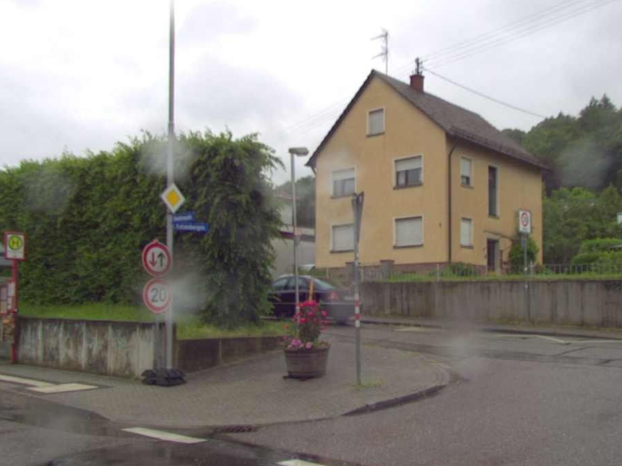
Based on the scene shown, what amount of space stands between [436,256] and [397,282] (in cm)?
815

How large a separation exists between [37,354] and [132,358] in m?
3.95

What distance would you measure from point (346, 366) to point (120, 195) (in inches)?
294

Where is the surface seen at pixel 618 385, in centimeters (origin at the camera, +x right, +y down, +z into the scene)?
(448, 215, 961)

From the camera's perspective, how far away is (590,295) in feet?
58.1

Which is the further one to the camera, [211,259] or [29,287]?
[29,287]

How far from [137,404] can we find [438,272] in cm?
1700

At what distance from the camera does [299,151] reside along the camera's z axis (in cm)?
1571

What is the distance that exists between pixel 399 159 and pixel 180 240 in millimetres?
18489

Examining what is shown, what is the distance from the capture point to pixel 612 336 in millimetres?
16107

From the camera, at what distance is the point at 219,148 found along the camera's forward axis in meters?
14.5

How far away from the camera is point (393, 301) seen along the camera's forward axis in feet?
72.7

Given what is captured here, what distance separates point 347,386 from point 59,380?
5.80 m

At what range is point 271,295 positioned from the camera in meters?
15.1

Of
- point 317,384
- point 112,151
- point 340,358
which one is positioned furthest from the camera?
point 112,151

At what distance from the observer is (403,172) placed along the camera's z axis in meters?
32.6

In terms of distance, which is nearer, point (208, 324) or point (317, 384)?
point (317, 384)

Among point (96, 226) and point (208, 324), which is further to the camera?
point (96, 226)

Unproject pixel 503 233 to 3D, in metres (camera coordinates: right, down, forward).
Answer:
(9.67, -0.02, 33.84)

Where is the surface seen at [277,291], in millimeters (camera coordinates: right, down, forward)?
(-759, 1294, 15508)

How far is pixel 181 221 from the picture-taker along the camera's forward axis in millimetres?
12426

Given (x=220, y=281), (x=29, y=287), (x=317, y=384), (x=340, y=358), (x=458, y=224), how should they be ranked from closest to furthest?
(x=317, y=384), (x=340, y=358), (x=220, y=281), (x=29, y=287), (x=458, y=224)

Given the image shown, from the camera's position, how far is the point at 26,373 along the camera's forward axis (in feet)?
46.7
